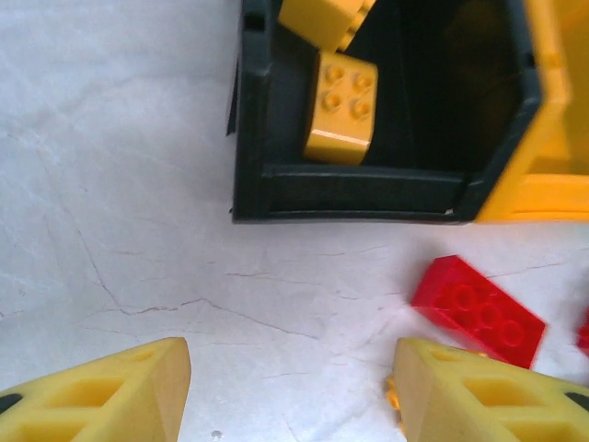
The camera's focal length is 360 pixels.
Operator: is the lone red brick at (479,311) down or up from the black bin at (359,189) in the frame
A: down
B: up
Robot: A
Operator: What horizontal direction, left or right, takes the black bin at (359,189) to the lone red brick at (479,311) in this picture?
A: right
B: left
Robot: A
